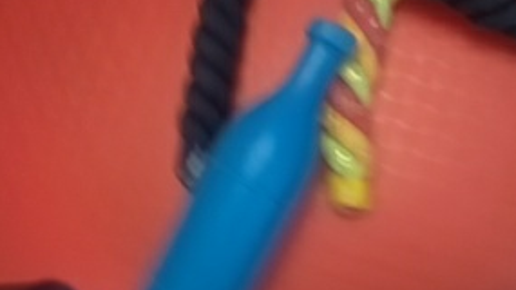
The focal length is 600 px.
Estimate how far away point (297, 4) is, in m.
0.213
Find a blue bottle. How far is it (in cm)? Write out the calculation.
Position in the image: (263, 162)
Edges: (209, 160), (298, 205)
Size in pixels = sqrt((298 - 209)**2 + (205 - 160)**2) = 100 px
Real size ~ 3.0 cm
Depth = focal length * real size / size in pixels = 600 * 3.0 / 100 = 18.0 cm
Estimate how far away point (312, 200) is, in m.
0.202
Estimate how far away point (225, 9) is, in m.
0.197
